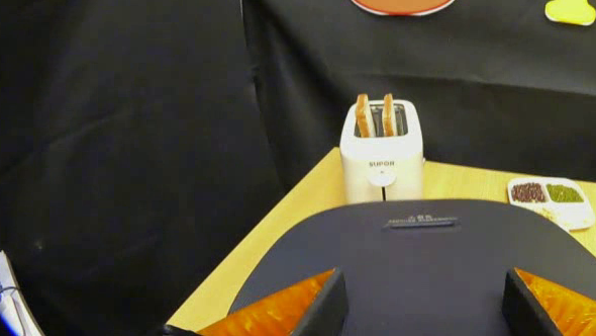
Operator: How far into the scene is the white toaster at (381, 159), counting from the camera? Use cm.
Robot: Roughly 39.9 cm.
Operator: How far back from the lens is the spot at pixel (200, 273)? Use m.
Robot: 0.857 m from the camera.
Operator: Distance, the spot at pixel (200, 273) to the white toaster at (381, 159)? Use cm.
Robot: 70.4 cm
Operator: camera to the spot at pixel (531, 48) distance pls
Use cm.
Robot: It's about 42.7 cm away.
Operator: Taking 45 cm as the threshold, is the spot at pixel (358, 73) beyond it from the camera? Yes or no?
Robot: Yes.
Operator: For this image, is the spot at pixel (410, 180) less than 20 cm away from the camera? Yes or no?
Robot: No.
